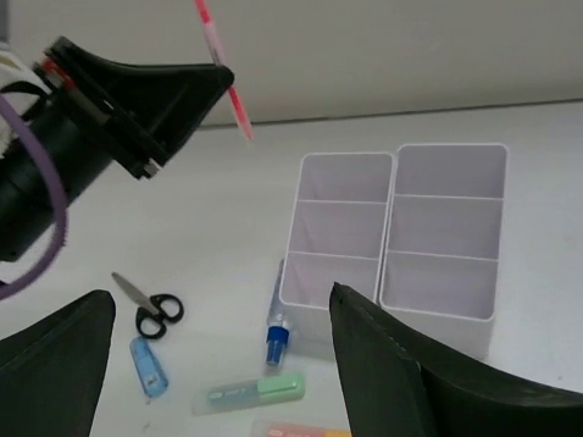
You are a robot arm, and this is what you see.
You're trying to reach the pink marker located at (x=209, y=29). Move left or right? From what I can see, left.
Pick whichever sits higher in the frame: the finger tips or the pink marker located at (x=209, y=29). In the frame, the pink marker located at (x=209, y=29) appears higher than the finger tips.
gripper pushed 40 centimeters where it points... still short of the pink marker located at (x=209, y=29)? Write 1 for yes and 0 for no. 0
